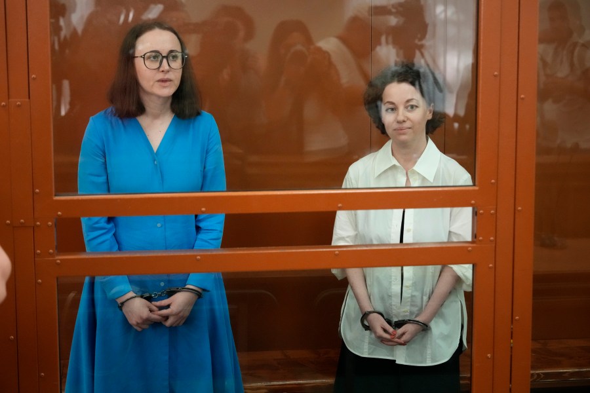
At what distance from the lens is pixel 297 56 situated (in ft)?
7.66

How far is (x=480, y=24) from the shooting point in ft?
7.90

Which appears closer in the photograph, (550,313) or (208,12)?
(208,12)

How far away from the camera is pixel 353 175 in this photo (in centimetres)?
240

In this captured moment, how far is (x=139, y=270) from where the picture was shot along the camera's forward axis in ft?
7.64

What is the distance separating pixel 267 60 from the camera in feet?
7.63

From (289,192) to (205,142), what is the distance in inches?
12.7

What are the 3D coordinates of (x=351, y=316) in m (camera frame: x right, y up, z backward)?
(0.20, -0.42, -2.51)

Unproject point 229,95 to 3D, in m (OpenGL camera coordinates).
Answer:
(-0.21, 0.33, -2.33)

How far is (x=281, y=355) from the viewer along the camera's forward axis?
2488 millimetres

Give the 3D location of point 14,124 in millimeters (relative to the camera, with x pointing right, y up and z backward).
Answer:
(-892, 228, -2270)

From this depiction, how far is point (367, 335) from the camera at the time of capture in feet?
8.27

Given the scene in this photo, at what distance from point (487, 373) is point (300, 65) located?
4.17 feet

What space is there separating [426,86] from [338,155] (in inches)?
14.9

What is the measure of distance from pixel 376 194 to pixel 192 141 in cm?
64

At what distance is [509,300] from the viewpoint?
2518mm

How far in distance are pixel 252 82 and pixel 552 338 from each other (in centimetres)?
151

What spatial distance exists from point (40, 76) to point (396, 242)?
4.22ft

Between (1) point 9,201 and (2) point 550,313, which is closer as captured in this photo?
(1) point 9,201

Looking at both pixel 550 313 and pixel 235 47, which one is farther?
pixel 550 313

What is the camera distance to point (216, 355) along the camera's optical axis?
2.46m
